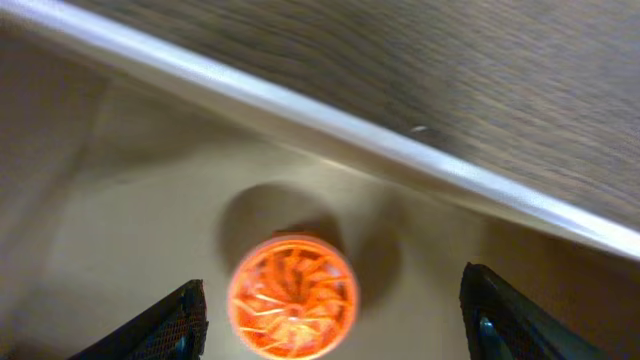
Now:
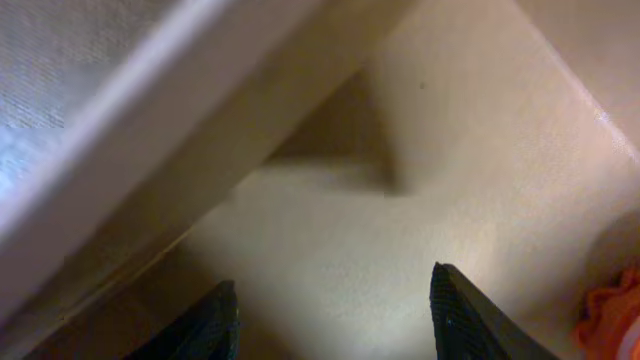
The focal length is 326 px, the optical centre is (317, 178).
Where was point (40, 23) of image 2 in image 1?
out of view
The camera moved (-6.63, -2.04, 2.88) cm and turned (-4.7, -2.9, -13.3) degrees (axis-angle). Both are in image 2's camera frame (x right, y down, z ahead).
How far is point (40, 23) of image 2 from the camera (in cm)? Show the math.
Match in image 1: out of view, so can't triangulate
Estimated depth: about 12.0 cm
